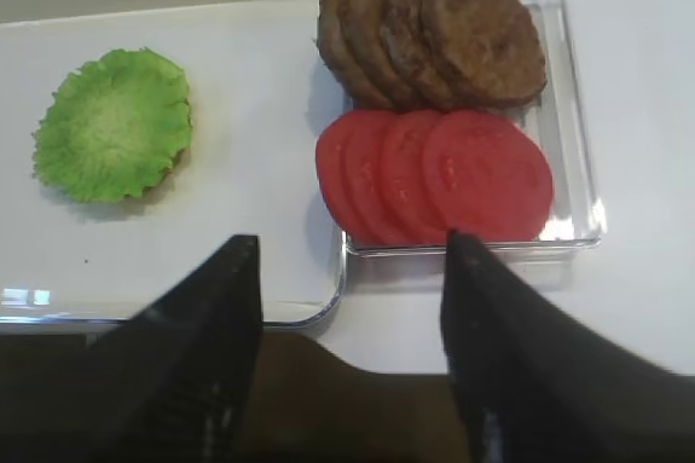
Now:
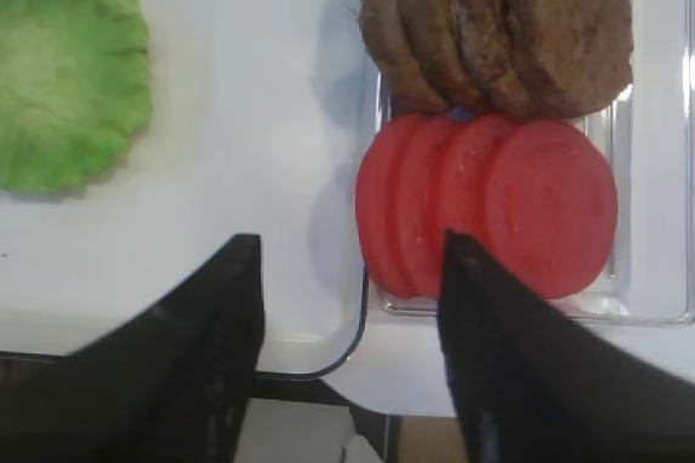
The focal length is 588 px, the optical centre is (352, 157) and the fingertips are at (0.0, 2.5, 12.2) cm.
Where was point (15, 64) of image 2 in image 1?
[101, 121]
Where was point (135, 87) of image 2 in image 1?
[179, 126]
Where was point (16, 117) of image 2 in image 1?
[99, 155]
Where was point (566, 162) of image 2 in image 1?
[495, 142]
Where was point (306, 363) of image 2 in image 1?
[299, 315]
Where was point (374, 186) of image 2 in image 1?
[330, 158]
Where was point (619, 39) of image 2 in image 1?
[529, 53]
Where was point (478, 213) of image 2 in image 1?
[418, 175]
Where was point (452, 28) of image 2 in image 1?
[382, 42]
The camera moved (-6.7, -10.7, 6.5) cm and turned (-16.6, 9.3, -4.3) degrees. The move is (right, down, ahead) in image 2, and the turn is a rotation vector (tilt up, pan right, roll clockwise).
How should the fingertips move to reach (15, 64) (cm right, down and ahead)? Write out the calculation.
Match in image 1: (101, 121)
Lens distortion: small
With the camera's turn undone = (101, 121) rotated by (16.6, -9.3, 4.3) degrees = (-35, -97)
Parallax in y = -97 - 64 = -161 px
Pixels from centre = -97 - 157 = -254 px
Depth = (focal length * move down - pixels from centre * move ahead) / parallax = (588 * (-10.7) - (-254) * 6.5) / (-161) = (-6291.6 - (-1651)) / (-161) = -4640.6 / (-161) = 28.8 cm
Right of the camera: about -16.3 cm
Down from the camera: about -4.5 cm
From the fingertips = (right, down, depth) - fingertips = (-16.3, -4.5, 28.8) - (0.0, 2.5, 12.2) = (-16.3, -7.0, 16.6) cm
Between the fingers? no
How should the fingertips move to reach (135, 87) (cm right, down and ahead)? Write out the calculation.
Match in image 1: (179, 126)
Lens distortion: small
With the camera's turn undone = (179, 126) rotated by (16.6, -9.3, 4.3) degrees = (63, -80)
Parallax in y = -80 - 87 = -167 px
Pixels from centre = -80 - 157 = -237 px
Depth = (focal length * move down - pixels from centre * move ahead) / parallax = (588 * (-10.7) - (-237) * 6.5) / (-167) = (-6291.6 - (-1540.5)) / (-167) = -4751.1 / (-167) = 28.4 cm
Right of the camera = (x - centre x) * depth / focal length = (135 - 352) * 28.4 / 588 = -10.5 cm
Down from the camera = (y - centre y) * depth / focal length = (87 - 157) * 28.4 / 588 = -3.4 cm
From the fingertips = (right, down, depth) - fingertips = (-10.5, -3.4, 28.4) - (0.0, 2.5, 12.2) = (-10.5, -5.9, 16.2) cm
Between the fingers? no
